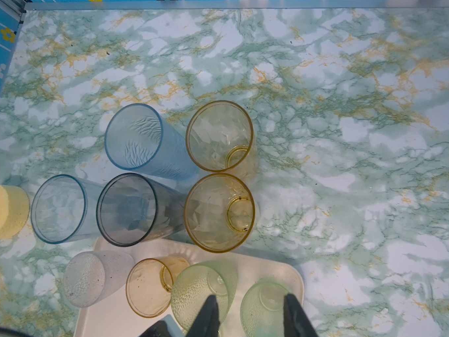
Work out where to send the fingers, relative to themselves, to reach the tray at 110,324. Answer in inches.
Left by 9.5 inches, down by 11.9 inches and forward by 7.1 inches
